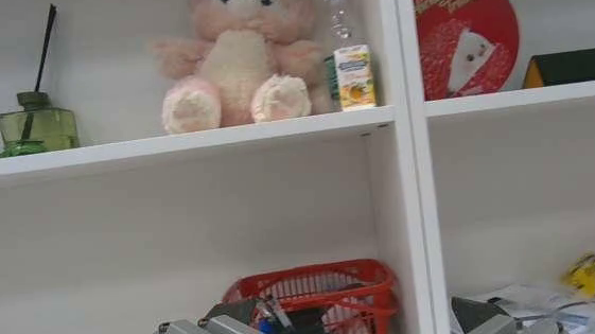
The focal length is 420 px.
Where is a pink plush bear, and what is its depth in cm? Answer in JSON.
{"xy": [250, 69], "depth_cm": 57.0}
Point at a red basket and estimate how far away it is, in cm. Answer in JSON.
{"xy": [354, 291], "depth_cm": 55.9}
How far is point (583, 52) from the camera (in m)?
0.642
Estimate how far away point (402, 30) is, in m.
0.473
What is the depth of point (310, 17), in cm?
65.0
